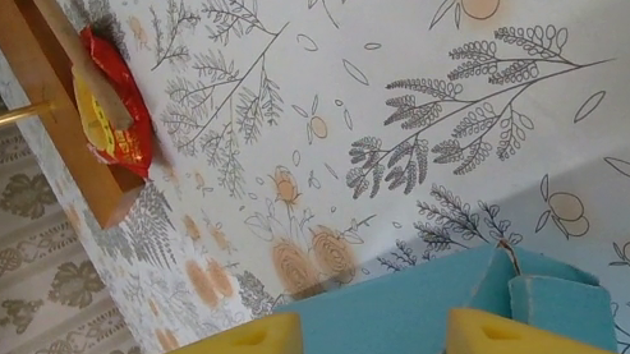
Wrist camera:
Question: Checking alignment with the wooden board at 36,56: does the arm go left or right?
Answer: Left, I think.

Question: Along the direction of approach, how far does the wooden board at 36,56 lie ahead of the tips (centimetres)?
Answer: 30.6 centimetres in the pointing direction.

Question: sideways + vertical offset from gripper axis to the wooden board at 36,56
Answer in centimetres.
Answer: Move 25.4 centimetres left and 2.8 centimetres down.

